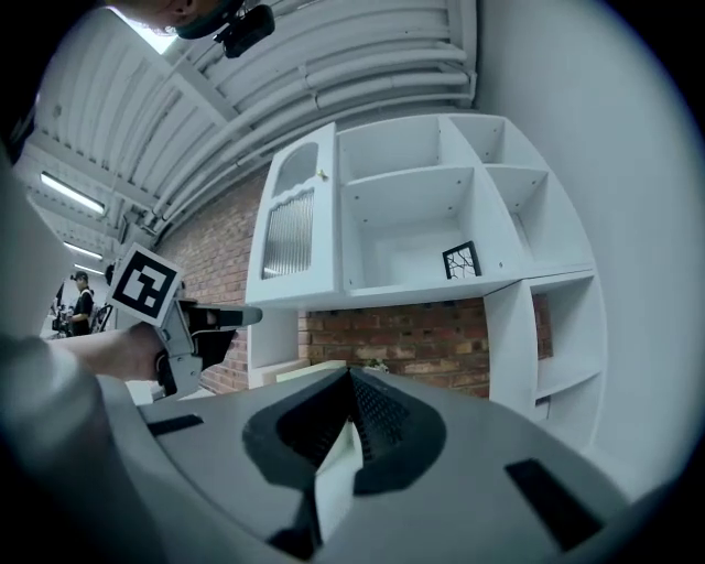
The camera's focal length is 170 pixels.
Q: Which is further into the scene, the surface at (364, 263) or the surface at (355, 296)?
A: The surface at (364, 263)
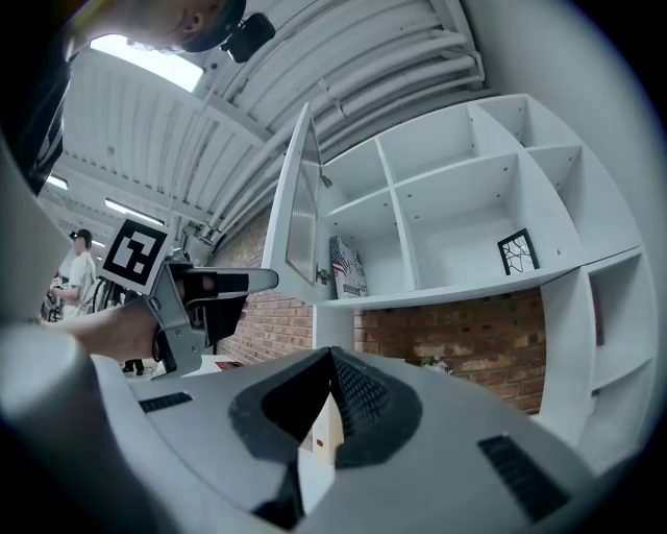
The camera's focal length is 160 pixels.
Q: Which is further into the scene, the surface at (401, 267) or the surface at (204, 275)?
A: The surface at (401, 267)
